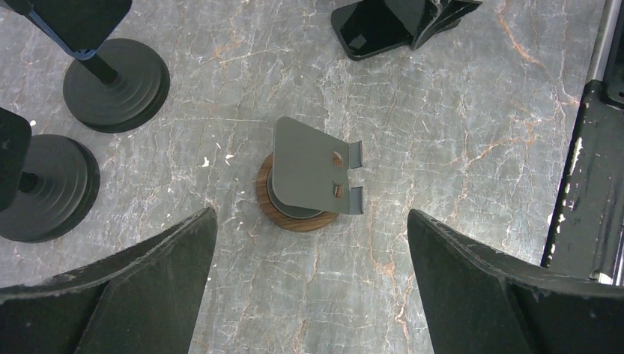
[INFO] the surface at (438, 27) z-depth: 34.7 cm
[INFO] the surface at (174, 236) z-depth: 10.7 cm
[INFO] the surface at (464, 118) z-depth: 35.1 cm
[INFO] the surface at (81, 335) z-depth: 6.4 cm
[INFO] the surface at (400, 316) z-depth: 30.0 cm
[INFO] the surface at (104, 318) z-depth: 7.0 cm
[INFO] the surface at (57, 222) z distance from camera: 31.7 cm
